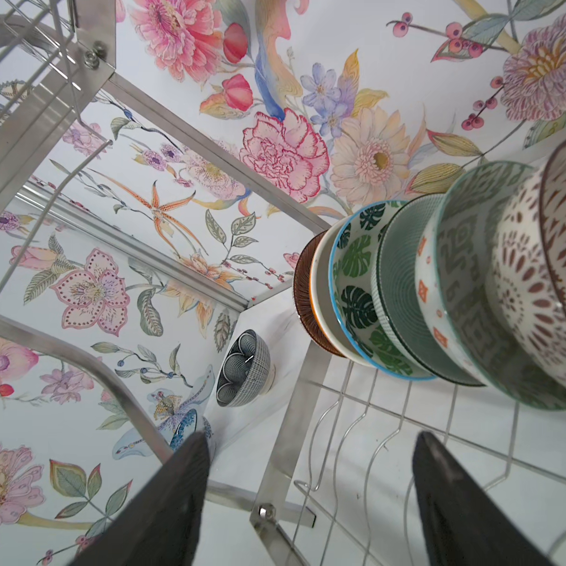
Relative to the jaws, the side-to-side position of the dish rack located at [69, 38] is 178mm left.
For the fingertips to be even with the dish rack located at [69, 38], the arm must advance 229mm.
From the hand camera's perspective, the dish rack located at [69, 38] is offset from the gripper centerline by 126mm up.
